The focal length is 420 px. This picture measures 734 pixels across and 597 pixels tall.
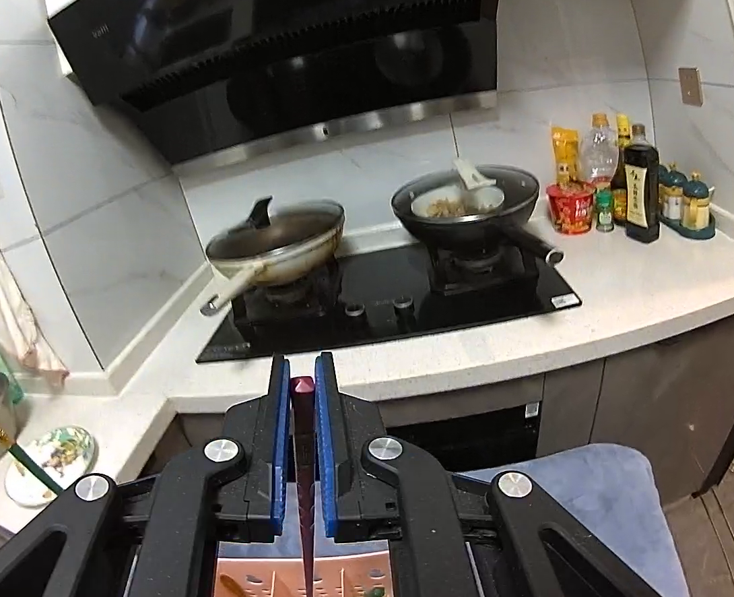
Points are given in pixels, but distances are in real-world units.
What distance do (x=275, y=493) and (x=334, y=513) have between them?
0.47 inches

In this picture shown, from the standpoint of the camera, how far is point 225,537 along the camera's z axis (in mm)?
65

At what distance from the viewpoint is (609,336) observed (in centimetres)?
60.7

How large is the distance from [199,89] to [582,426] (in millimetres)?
1097

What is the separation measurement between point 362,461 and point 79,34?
934 mm

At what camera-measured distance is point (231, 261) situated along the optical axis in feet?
2.614

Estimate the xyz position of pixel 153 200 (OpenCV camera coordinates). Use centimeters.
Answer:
(-55.1, -25.2, 96.1)

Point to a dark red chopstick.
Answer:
(305,514)

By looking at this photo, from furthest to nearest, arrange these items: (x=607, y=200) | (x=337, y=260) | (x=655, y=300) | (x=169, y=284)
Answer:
(x=337, y=260)
(x=169, y=284)
(x=607, y=200)
(x=655, y=300)

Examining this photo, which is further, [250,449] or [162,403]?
[162,403]

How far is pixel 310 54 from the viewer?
0.794 m

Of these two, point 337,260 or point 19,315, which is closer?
point 19,315

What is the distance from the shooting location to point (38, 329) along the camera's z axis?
0.666m

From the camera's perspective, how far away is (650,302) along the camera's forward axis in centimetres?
64.3

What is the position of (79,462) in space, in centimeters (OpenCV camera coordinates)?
(-46.1, 28.8, 53.5)

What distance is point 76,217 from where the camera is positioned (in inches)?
26.57

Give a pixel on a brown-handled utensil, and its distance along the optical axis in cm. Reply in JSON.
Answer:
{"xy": [238, 593], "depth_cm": 32.6}

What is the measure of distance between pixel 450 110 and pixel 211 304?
0.736m

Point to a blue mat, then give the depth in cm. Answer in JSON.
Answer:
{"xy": [605, 500], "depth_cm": 41.4}

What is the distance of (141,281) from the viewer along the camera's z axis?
879mm
